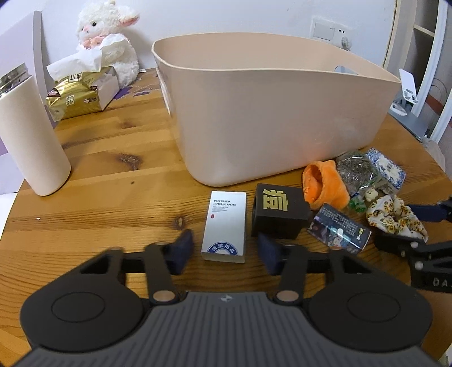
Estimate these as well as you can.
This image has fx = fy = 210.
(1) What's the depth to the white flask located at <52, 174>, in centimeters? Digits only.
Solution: 18.4
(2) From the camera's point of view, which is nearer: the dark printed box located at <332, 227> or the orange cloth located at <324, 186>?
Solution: dark printed box
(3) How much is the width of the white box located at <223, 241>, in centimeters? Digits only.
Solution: 3.0
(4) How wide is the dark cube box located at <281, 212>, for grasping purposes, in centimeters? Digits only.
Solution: 4.5
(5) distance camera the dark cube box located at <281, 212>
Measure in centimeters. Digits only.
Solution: 15.1
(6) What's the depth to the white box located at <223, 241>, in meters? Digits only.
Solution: 0.152
